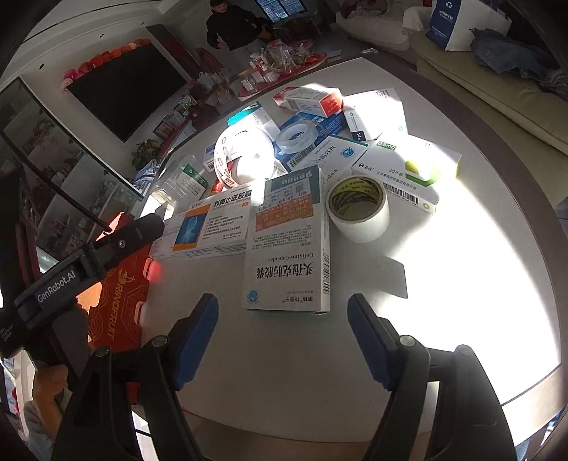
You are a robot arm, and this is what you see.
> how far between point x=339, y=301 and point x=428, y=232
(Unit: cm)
Around 8.7 centimeters, point to point.
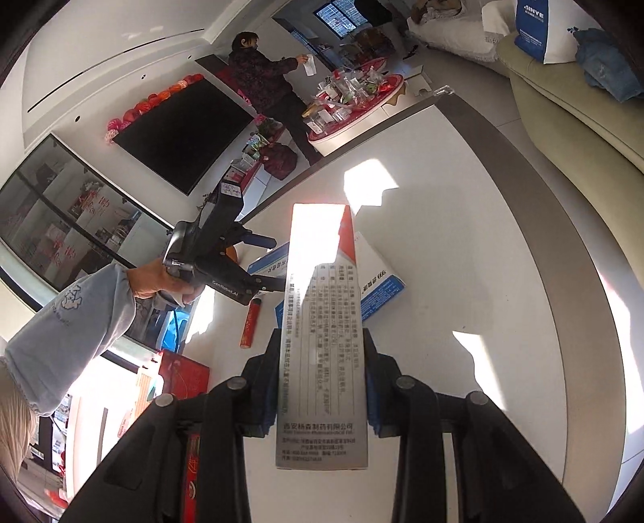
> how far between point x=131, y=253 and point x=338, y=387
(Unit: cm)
Around 196.9 centimeters, point to point.
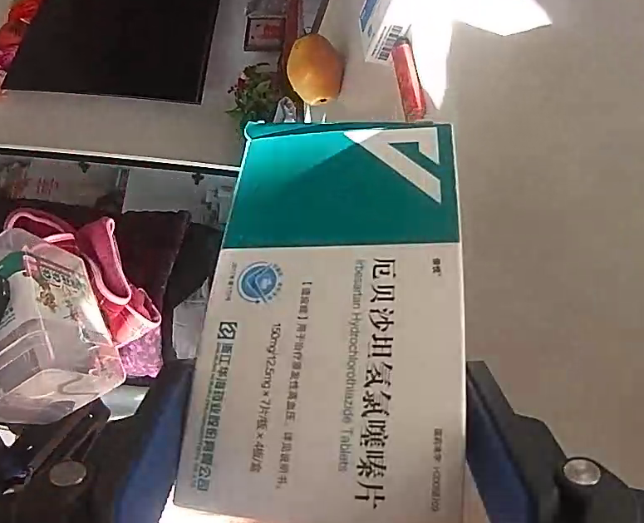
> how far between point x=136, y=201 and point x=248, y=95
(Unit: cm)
Around 78.6 centimeters, point to point.
